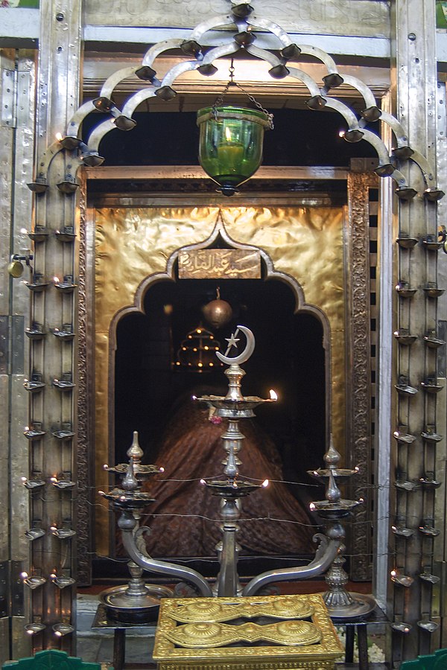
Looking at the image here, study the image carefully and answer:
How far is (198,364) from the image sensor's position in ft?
29.3

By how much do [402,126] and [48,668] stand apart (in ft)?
11.3

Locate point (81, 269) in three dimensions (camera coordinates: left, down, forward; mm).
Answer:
(1118, -514, 5824)

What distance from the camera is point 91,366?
5.91m

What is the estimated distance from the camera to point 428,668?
11.2 feet

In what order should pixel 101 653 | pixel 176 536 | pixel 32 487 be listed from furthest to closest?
pixel 176 536, pixel 101 653, pixel 32 487

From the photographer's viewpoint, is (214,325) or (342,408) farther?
(214,325)

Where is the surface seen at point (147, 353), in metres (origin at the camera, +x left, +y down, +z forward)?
(0.93, 0.23, 9.11)

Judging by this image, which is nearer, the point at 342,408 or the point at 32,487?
the point at 32,487

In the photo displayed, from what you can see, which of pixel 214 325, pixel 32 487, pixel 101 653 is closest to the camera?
pixel 32 487

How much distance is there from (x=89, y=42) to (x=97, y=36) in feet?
0.21

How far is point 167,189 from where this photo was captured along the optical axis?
19.8 ft

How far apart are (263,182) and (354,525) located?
9.31 ft

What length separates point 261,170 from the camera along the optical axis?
19.1 ft

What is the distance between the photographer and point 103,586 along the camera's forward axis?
577 cm

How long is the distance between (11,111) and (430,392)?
289 cm

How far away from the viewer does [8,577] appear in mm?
4180

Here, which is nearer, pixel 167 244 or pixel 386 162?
pixel 386 162

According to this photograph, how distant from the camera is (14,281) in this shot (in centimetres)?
425

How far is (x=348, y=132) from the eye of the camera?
401 cm

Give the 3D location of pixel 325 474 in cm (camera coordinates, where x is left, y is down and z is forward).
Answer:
(-56, 77, 406)

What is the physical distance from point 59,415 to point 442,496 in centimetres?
226

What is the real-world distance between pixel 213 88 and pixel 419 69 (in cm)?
126
